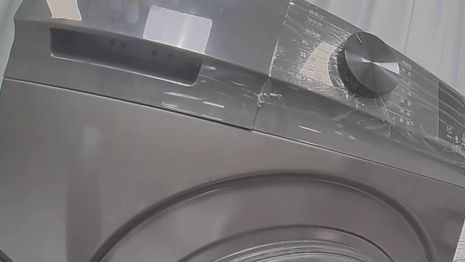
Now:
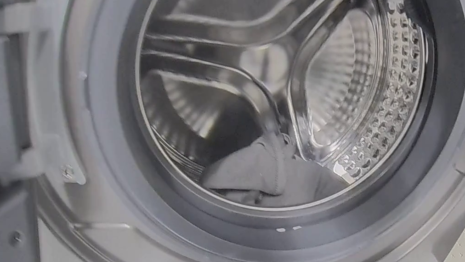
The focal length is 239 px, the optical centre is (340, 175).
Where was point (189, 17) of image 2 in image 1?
hidden
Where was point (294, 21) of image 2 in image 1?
hidden
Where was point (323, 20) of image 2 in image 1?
hidden
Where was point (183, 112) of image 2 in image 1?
out of view
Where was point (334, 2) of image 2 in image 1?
hidden
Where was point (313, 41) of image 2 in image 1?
hidden
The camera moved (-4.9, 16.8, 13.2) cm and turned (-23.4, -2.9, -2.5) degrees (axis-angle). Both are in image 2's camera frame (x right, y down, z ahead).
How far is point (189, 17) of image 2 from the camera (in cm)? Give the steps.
Same point in image 1: hidden, so can't triangulate
Estimated depth ≈ 30.1 cm
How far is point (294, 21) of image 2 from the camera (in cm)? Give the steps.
Same point in image 1: hidden, so can't triangulate
Estimated depth ≈ 36.4 cm
